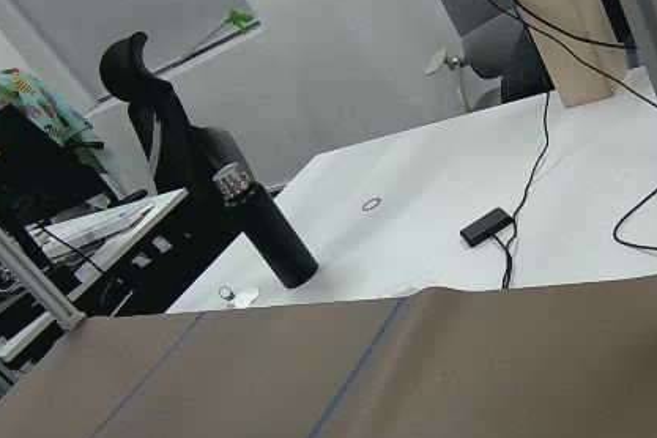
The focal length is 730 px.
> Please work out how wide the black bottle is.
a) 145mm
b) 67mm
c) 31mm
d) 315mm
b) 67mm
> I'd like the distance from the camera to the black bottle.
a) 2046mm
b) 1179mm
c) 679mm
b) 1179mm
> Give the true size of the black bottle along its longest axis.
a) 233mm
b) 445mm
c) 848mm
a) 233mm
